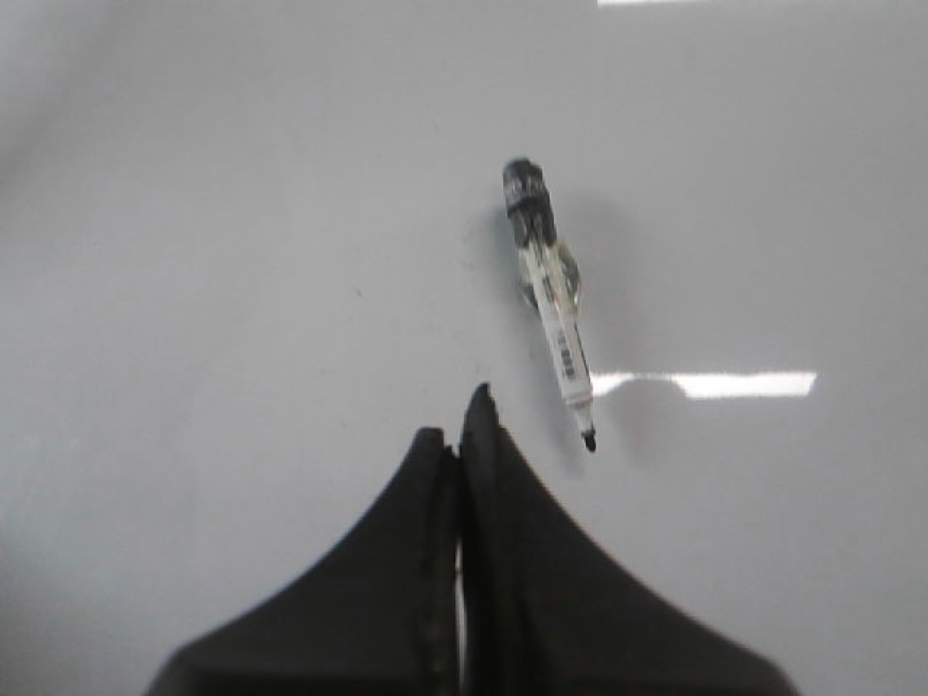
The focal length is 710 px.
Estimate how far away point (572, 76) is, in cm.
37.4
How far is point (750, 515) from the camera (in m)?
0.333
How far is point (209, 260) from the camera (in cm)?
37.1
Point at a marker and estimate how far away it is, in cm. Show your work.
Position in the image: (545, 261)
Opposite edges: (523, 159), (588, 448)
Apparent size = √((588 − 523)² + (448 − 159)²) = 296 px
Actual size ≈ 13.8 cm
Depth = focal length × actual size ÷ apparent size = 710 × 13.8 ÷ 296 = 33.1 cm
